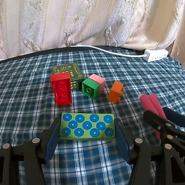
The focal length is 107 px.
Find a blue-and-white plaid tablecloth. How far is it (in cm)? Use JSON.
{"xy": [0, 106], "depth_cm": 19.4}
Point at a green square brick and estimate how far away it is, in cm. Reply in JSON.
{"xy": [90, 88], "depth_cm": 21.0}
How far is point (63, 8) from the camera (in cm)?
28.3
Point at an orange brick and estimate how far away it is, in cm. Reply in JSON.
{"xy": [115, 92], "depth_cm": 19.8}
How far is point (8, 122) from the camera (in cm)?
16.7
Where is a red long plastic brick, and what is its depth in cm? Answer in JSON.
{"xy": [61, 89], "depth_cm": 18.2}
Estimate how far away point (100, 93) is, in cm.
23.4
